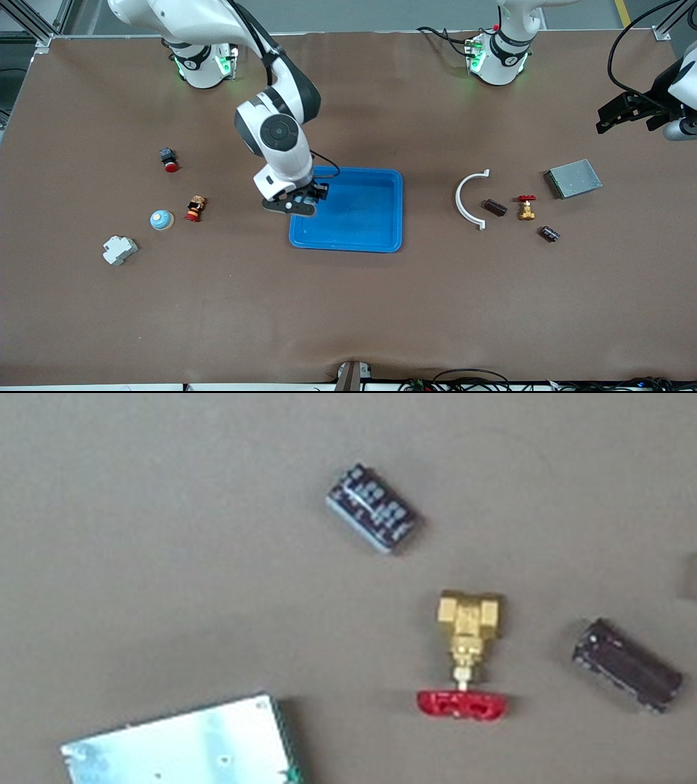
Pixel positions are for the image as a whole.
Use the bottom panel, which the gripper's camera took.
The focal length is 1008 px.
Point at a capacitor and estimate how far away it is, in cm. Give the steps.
Position in the image: (628, 665)
Opposite edges: (581, 635), (674, 701)
Apparent size = sqrt((674 - 581)^2 + (701 - 635)^2) = 114 px
Actual size ≈ 6.6 cm
Depth = focal length * actual size / apparent size = 1008 * 6.6 / 114 = 58.4 cm
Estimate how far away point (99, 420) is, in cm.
58.8
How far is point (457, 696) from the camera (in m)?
0.572
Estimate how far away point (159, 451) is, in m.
0.590
